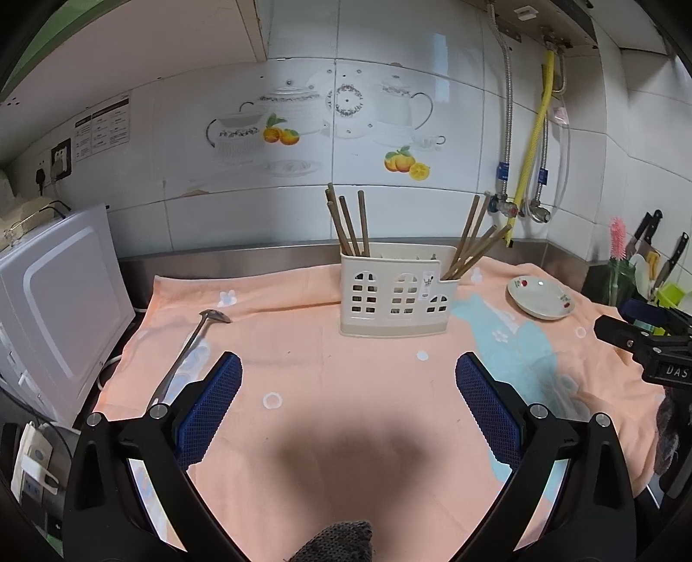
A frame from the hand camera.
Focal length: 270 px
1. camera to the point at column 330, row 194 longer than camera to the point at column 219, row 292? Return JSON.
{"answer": false}
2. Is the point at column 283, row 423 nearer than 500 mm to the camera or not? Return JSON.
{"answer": true}
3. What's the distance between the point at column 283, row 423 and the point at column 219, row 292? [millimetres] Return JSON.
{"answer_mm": 304}
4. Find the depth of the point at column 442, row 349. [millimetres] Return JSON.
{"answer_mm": 411}
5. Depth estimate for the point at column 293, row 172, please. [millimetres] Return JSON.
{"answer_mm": 447}
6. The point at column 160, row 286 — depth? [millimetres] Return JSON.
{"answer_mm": 439}
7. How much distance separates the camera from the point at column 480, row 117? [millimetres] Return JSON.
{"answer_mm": 455}
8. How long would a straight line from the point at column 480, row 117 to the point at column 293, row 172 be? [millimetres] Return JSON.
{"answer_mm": 422}
